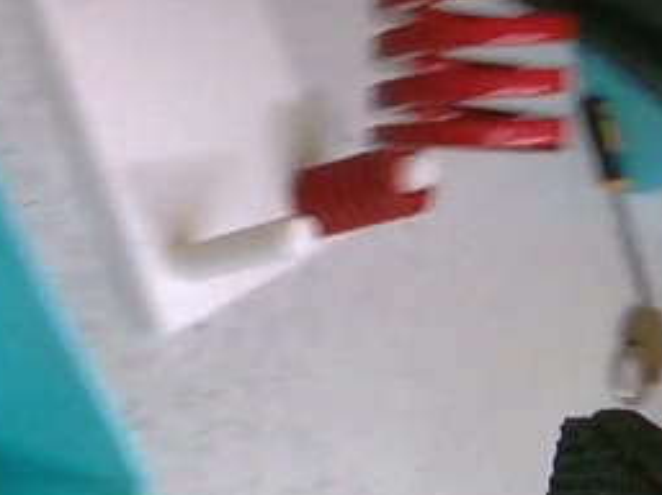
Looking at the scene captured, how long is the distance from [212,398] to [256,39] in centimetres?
14.9

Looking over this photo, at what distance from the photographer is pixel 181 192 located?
0.37 metres

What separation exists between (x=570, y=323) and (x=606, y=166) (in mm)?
132

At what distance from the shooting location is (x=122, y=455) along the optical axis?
0.27 m

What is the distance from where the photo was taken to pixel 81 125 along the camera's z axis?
0.35 metres

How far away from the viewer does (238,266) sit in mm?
348

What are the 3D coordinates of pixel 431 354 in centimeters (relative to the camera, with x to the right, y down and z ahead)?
(4.6, 4.9, 49.4)

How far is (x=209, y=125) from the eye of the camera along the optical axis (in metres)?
0.39

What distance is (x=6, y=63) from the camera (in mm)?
342

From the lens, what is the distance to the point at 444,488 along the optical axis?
18.98 inches

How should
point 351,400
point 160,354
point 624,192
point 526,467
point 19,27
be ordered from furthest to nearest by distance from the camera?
point 624,192 → point 526,467 → point 351,400 → point 160,354 → point 19,27

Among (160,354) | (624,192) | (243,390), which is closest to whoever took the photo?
(160,354)

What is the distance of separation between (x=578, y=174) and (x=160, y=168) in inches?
13.98

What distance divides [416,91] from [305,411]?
0.30m

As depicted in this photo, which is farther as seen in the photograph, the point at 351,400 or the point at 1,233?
the point at 351,400

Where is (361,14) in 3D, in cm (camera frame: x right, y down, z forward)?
(1.6, -11.9, 50.8)

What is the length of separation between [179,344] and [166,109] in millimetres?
88

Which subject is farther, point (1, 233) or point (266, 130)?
point (266, 130)

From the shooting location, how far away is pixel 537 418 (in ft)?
1.81

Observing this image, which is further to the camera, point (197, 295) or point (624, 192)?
point (624, 192)

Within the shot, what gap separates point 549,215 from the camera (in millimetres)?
609

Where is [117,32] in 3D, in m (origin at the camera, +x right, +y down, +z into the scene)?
(-0.080, -0.080, 0.364)

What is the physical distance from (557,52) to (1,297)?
48.8 cm
